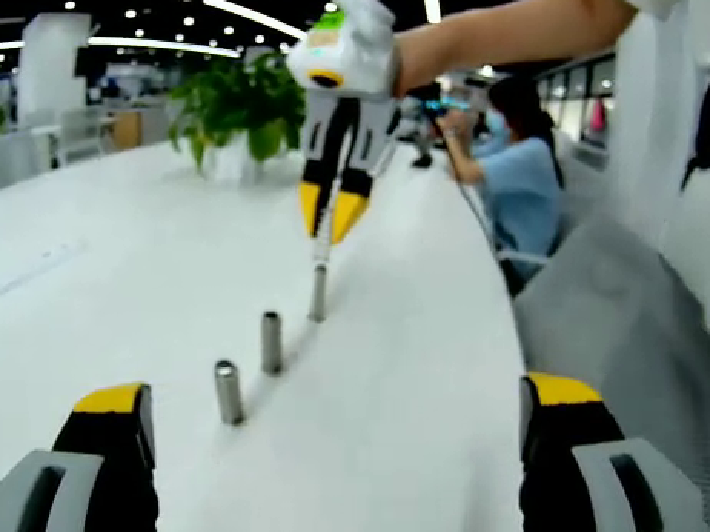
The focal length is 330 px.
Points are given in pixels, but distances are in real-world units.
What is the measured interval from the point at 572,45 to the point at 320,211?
12.40 inches

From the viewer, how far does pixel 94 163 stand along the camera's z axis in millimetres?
743

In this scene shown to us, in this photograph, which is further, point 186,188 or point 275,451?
point 186,188

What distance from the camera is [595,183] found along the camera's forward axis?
1.051m

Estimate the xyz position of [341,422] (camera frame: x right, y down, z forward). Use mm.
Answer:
(-8, 115, 221)

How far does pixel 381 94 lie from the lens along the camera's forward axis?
225mm

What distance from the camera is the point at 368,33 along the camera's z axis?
180 millimetres

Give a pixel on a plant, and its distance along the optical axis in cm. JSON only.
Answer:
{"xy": [235, 111], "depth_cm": 57.6}

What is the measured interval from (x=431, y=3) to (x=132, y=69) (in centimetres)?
492.8

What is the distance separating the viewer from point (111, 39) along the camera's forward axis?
315.9 centimetres

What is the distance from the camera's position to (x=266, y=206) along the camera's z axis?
580 mm

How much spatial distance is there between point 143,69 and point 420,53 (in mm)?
6069

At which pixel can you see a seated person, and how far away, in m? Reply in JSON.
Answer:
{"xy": [520, 188], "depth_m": 0.939}

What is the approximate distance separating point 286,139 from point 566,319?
0.675 m

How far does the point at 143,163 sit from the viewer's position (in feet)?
2.531

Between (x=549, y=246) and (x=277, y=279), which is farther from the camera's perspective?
(x=549, y=246)

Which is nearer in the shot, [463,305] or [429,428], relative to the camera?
[429,428]

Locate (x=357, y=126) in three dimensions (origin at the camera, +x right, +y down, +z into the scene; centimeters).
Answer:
(0.3, -12.8, 28.3)

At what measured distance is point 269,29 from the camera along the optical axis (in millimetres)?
4725
